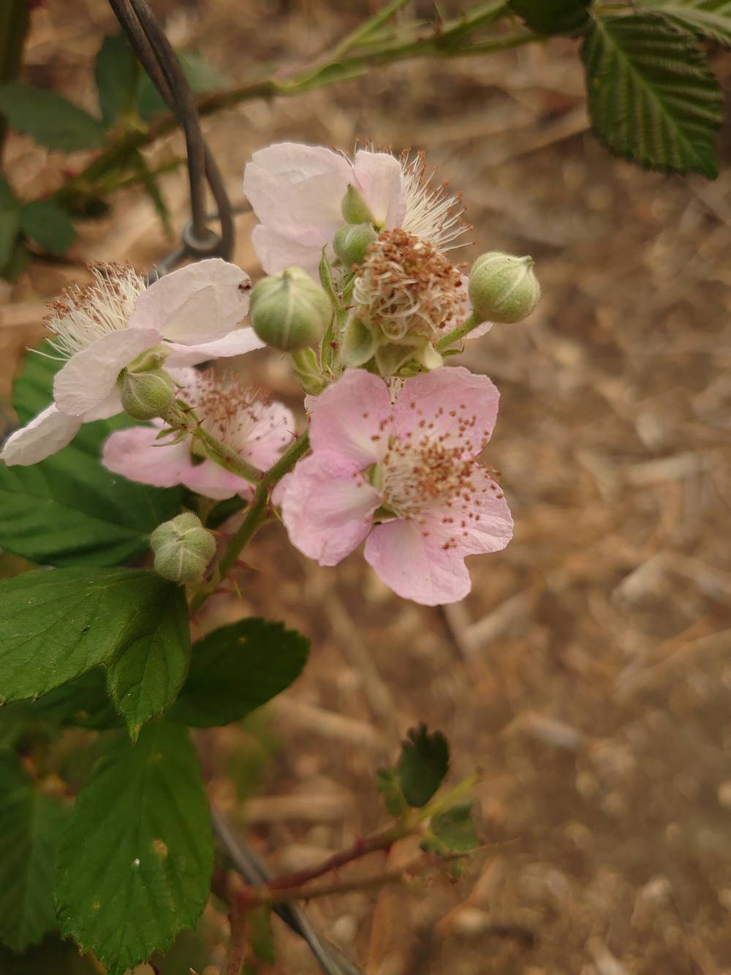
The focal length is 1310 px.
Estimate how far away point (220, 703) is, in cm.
17.9
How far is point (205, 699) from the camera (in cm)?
18.1
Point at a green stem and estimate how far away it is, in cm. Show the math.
Pixel: (254, 513)
Endpoints: (192, 612), (305, 433)
Apparent size = sqrt((305 - 192)**2 + (612 - 433)**2) = 212 px
Physical size ~ 2.6 cm
Depth = focal length * physical size / apparent size = 1310 * 2.6 / 212 = 16.1 cm
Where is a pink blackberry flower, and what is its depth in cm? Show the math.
Pixel: (400, 480)
Endpoints: (383, 380), (417, 600)
Apparent size = sqrt((417 - 383)**2 + (600 - 380)**2) = 223 px
Physical size ~ 2.6 cm
Depth = focal length * physical size / apparent size = 1310 * 2.6 / 223 = 15.3 cm
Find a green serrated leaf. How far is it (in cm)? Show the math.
Pixel: (652, 93)
Endpoints: (605, 17), (710, 178)
Apparent size = sqrt((710 - 605)**2 + (178 - 17)**2) = 192 px
Physical size ~ 2.8 cm
Depth = focal length * physical size / apparent size = 1310 * 2.8 / 192 = 19.1 cm
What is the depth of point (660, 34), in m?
0.191
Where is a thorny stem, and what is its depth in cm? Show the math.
Pixel: (315, 78)
Endpoints: (54, 195), (502, 12)
Apparent size = sqrt((502 - 54)**2 + (195 - 12)**2) = 484 px
Physical size ~ 8.2 cm
Depth = focal length * physical size / apparent size = 1310 * 8.2 / 484 = 22.2 cm
